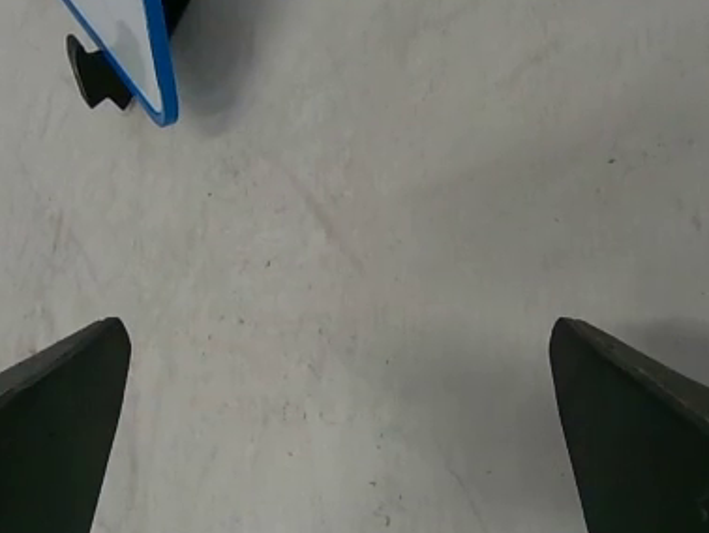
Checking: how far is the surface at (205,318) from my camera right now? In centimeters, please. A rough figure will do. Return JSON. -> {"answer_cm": 29}
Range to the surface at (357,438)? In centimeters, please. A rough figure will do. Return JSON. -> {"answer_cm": 23}
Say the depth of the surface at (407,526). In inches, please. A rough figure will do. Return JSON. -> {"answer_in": 8}
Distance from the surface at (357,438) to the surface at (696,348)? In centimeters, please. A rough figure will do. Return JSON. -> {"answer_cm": 11}
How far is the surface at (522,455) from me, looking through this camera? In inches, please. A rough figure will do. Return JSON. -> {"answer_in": 8}
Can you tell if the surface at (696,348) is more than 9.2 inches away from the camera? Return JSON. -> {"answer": false}
